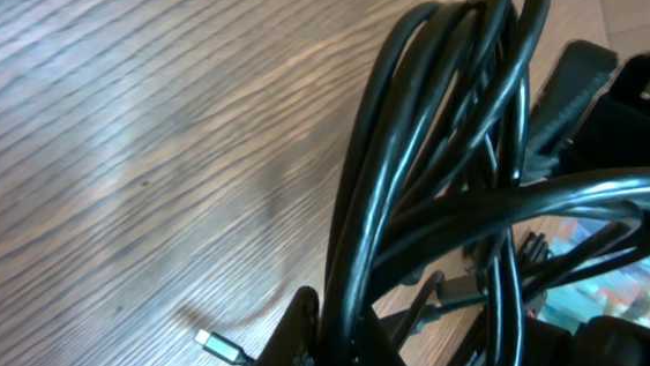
Point 140,294 is how far from the camera, in centimetres?
=> About 23 cm from the camera.
How far do you reckon point 45,284 is from point 58,222, in centimetres?
=> My estimate is 3 cm.
What's the depth to point 12,118, in centimetres?
=> 19 cm, roughly.
I want to know how far point 140,294 is from point 273,232. I need it in centimetres.
=> Roughly 9 cm in a straight line.
Work out how far point 1,349 is from the camera's viewpoint. I need it in centimetres.
=> Looks like 20 cm.
Depth check: is point 313,350 in front of point 45,284 from the camera's point of view?
=> Yes.
